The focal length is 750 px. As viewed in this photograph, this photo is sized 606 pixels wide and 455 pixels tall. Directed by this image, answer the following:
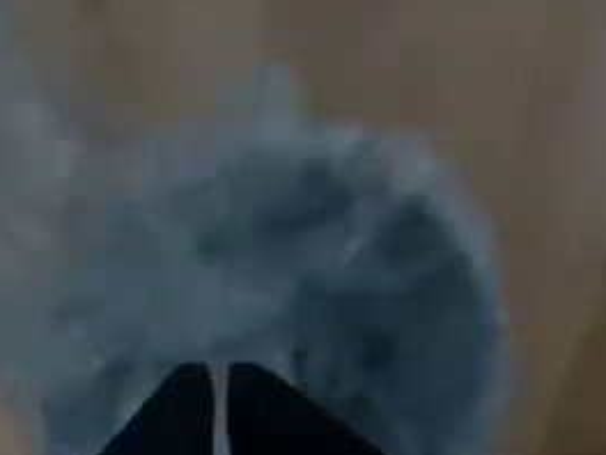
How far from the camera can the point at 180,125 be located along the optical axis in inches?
8.92

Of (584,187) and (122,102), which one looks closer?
(122,102)

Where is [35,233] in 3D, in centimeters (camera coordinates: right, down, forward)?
(-8.3, 0.2, 22.1)

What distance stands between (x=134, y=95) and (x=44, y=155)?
3.3cm

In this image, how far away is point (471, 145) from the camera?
0.25 metres

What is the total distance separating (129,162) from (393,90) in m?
0.08

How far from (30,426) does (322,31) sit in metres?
0.16

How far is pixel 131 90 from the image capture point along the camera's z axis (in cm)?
22.1

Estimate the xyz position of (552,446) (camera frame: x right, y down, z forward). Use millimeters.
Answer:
(87, 79, 286)

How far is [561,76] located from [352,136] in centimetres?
6.9

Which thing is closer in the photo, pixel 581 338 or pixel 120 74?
pixel 120 74

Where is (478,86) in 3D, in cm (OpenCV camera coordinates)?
(5.3, -4.4, 25.0)

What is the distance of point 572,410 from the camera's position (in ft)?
0.93

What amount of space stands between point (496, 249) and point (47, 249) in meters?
0.15

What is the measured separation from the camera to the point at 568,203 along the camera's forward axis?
267 millimetres

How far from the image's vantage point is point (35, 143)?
0.22 m

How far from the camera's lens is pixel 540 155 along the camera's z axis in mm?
261

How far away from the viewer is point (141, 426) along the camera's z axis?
0.08m

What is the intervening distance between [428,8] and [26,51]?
0.399ft

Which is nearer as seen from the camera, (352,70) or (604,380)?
(352,70)

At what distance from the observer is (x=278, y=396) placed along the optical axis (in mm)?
89
